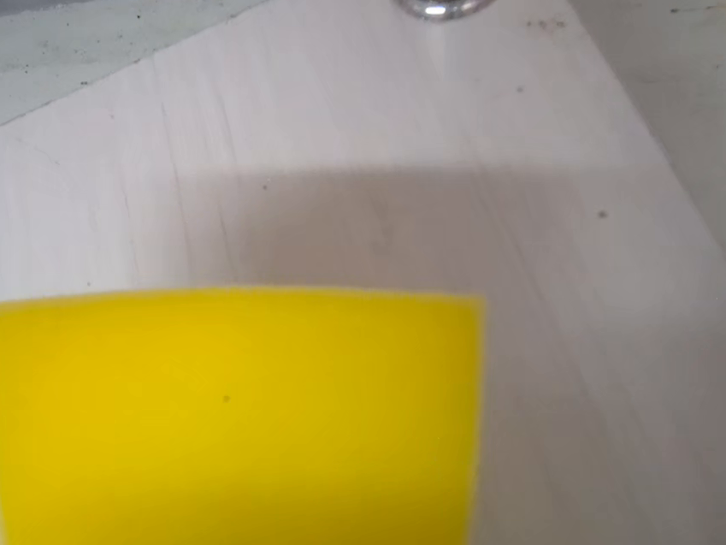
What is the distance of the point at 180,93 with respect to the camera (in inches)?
6.59

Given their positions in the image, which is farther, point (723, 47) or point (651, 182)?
point (723, 47)

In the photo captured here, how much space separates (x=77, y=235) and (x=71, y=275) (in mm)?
12

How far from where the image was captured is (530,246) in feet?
0.453

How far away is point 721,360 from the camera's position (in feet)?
0.409

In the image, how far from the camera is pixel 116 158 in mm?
161

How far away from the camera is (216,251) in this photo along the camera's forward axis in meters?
0.145

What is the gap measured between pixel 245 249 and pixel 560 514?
0.087 m

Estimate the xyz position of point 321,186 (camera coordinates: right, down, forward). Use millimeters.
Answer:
(-12, -19, 150)

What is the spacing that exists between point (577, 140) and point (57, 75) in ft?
0.792

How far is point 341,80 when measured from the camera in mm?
163

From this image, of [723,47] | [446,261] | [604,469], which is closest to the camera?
[604,469]

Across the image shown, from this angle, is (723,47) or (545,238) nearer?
(545,238)

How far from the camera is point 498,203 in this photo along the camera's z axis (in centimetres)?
14.3

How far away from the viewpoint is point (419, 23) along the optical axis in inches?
6.58

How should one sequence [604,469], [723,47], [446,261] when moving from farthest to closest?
1. [723,47]
2. [446,261]
3. [604,469]

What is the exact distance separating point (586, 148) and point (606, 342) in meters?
0.043

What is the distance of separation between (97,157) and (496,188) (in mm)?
109

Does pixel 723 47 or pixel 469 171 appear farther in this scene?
pixel 723 47

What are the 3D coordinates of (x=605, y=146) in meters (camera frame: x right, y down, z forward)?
(0.051, -0.024, 0.147)

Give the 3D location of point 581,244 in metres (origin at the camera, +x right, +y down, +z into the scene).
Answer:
(0.044, -0.004, 0.137)

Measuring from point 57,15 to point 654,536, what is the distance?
32.2 cm

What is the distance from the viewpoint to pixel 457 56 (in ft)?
0.530
